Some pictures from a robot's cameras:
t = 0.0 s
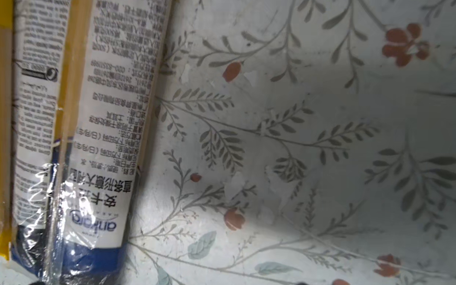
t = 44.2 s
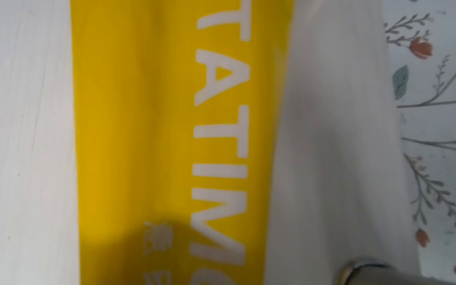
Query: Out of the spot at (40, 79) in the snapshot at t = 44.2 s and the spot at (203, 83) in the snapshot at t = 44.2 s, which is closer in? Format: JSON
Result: {"result": "spot at (203, 83) in the snapshot at t = 44.2 s"}
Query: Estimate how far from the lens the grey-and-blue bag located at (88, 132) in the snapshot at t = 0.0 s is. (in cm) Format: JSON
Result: {"result_cm": 12.3}
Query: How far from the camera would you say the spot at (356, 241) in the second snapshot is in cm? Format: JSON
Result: {"result_cm": 12.1}
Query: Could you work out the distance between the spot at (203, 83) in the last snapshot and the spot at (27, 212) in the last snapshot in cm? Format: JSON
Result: {"result_cm": 10.6}
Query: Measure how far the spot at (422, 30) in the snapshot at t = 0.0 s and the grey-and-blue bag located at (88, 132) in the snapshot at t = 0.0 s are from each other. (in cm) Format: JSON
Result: {"result_cm": 17.0}
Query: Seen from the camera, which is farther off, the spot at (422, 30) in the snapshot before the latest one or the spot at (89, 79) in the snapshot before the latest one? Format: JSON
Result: {"result": "spot at (422, 30) in the snapshot before the latest one"}
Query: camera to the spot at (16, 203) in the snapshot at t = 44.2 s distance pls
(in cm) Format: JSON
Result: {"result_cm": 10.1}
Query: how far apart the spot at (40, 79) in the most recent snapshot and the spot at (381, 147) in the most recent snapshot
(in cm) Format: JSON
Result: {"result_cm": 17.3}
